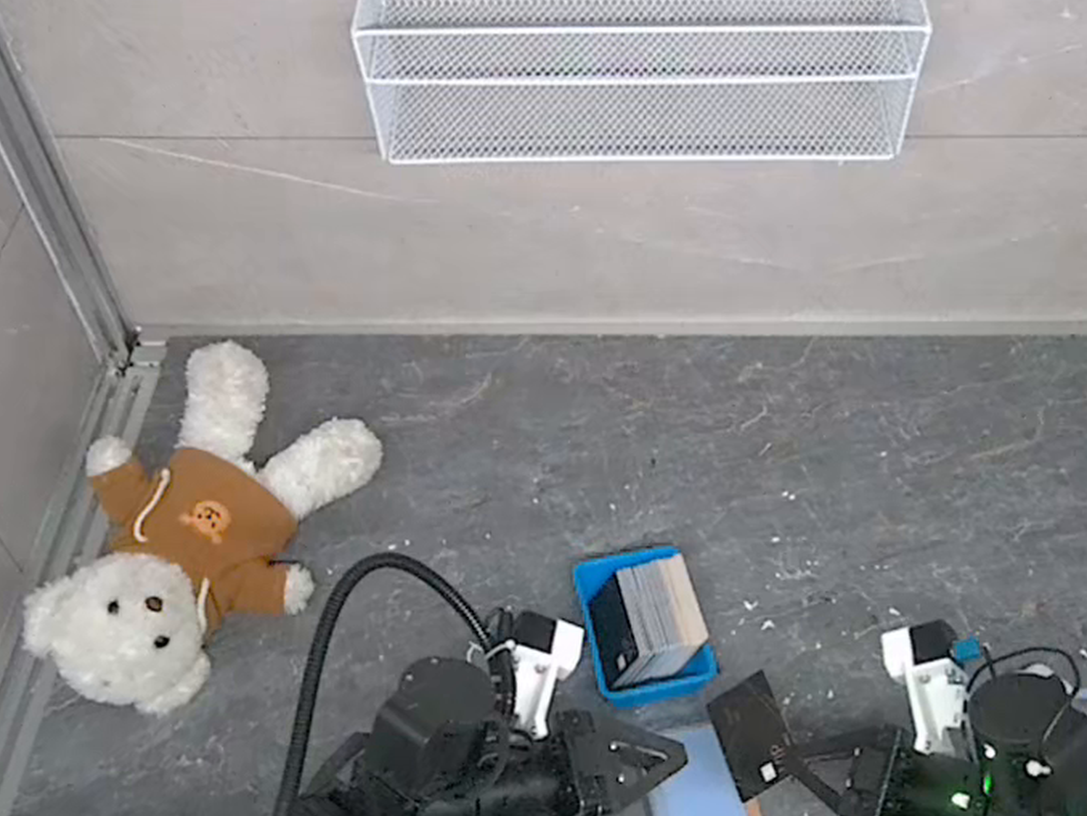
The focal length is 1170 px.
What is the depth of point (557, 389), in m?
1.192
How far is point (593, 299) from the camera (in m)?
1.245
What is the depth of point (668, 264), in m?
1.208
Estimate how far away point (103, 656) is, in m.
0.914
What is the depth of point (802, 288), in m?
1.228
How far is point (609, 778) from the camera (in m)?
0.744
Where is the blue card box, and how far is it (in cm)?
(643, 607), 96.4 cm
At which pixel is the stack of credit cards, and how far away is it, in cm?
(649, 619), 95.4 cm
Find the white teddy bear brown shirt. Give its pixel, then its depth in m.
(204, 530), 0.978 m
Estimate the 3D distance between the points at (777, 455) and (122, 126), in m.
0.685
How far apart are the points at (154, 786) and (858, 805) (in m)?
0.547
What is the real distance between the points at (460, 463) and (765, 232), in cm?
38.3
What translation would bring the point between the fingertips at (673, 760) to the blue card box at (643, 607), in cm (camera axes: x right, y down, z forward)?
-1.8, -8.1, 16.1
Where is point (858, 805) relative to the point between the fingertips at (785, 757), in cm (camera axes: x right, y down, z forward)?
3.1, 0.3, -9.6
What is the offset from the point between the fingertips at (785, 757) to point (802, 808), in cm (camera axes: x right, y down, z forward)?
2.4, 6.3, 8.4
